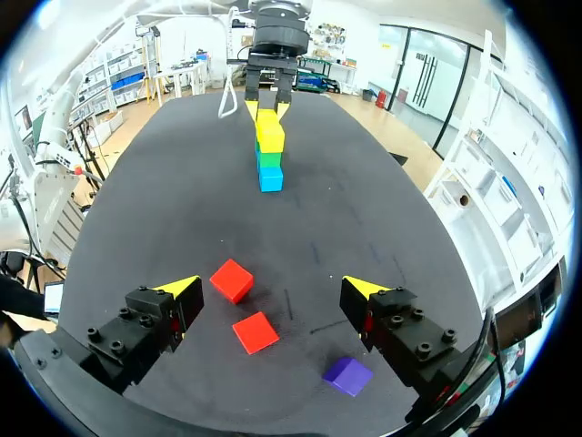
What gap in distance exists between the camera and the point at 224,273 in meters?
0.171

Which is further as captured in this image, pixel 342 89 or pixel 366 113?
pixel 342 89

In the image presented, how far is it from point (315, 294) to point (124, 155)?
0.487 metres

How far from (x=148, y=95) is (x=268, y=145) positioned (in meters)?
4.575

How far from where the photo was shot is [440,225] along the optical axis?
11.17 inches

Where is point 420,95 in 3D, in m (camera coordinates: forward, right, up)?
(2.670, 3.025, 2.497)

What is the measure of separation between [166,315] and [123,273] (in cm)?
19.2

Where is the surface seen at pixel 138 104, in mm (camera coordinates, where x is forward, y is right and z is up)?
(2934, -3133, 2419)

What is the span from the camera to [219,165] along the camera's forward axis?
323 mm

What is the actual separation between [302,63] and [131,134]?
3614 mm

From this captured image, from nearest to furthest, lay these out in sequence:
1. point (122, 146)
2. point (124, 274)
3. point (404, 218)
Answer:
point (124, 274)
point (404, 218)
point (122, 146)

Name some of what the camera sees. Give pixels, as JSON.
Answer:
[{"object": "purple cube", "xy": [349, 374]}]

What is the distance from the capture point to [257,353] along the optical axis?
14.8 cm

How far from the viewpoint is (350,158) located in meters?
0.380

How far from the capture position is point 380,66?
10.854 feet

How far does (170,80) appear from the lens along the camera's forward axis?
9.137 feet

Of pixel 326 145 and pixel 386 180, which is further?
pixel 326 145

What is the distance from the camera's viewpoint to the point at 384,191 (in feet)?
1.059
